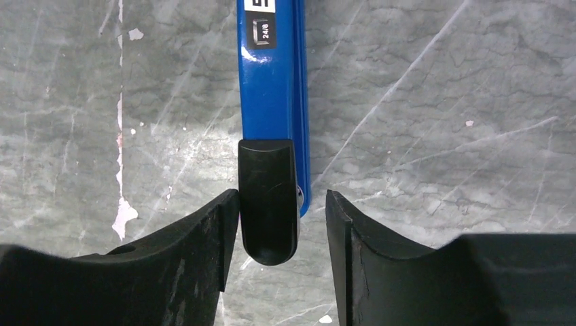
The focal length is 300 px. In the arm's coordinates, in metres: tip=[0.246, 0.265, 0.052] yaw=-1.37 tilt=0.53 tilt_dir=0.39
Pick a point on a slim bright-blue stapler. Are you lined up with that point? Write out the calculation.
Slim bright-blue stapler: at (274, 89)
Where the gripper would land: (282, 198)
Error right in the picture ≈ -0.002 m
Error up in the picture ≈ 0.054 m
Picture right, in the arm's axes = (cos(yaw), sin(yaw)) = (cos(-1.37), sin(-1.37)) = (0.199, -0.980)
Picture up, in the arm's axes = (-sin(yaw), cos(yaw)) = (0.980, 0.199)
Move = error right × picture right + error up × picture up = -0.002 × (0.199, -0.980) + 0.054 × (0.980, 0.199) = (0.053, 0.013) m
New position = tip + move = (0.246, 0.265) + (0.053, 0.013) = (0.299, 0.278) m
Length of the move = √(0.053² + 0.013²) = 0.055 m
Lined up (within 0.02 m)? 0.055 ≥ 0.02, so no
